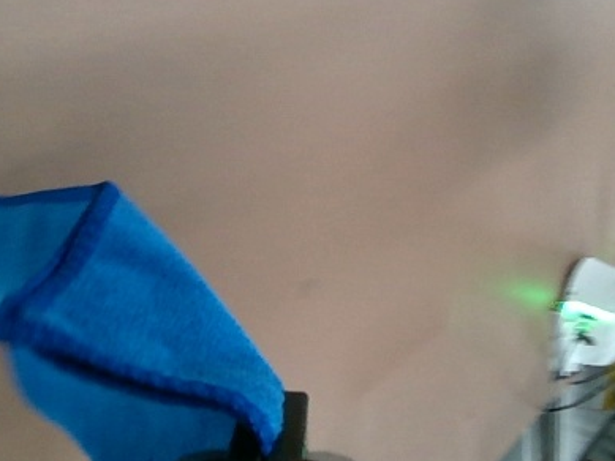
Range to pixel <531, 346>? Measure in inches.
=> 41.8
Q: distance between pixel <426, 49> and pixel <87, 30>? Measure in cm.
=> 40.8
